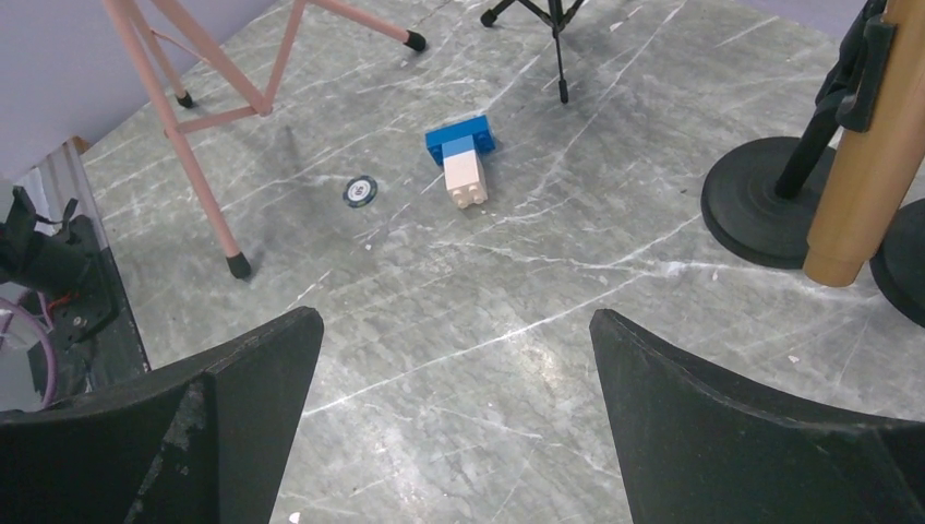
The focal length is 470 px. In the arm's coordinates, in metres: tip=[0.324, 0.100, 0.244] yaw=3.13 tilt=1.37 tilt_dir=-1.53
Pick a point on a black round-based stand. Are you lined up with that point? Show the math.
Black round-based stand: pixel (759, 221)
Going straight down, the gripper lands at: (555, 431)
Error right in the picture: about 0.170 m
Error up in the picture: about 0.142 m
Picture right, in the arm's axes = (cos(yaw), sin(yaw)) = (cos(3.13), sin(3.13)) = (-1.000, 0.012)
Picture up, in the arm's axes = (-sin(yaw), cos(yaw)) = (-0.012, -1.000)
Move = error right * picture right + error up * picture up = 0.170 * (-1.000, 0.012) + 0.142 * (-0.012, -1.000) = (-0.172, -0.140) m
Target = tip + move = (0.324, 0.100) + (-0.172, -0.140) = (0.152, -0.040) m
Length of the move = sqrt((-0.172)^2 + (-0.140)^2) = 0.222 m
Lined up (within 0.02 m)? 0.222 >= 0.02, so no
